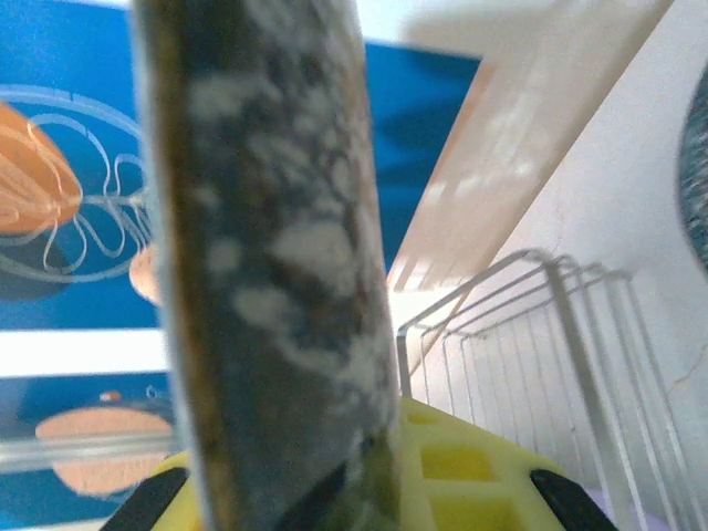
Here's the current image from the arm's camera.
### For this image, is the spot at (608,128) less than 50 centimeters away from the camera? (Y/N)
Y.

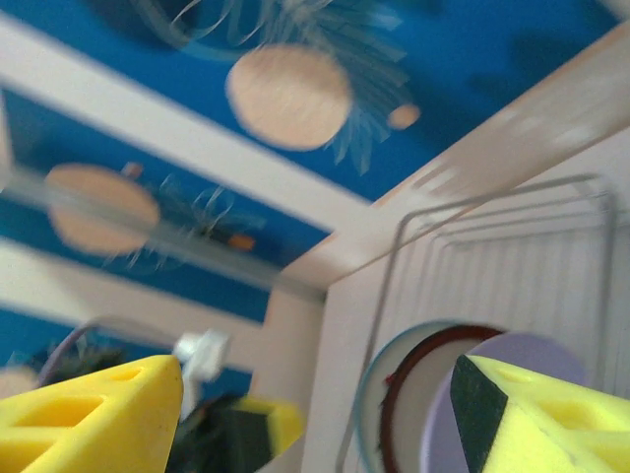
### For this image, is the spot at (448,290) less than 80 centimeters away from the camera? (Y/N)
Y.

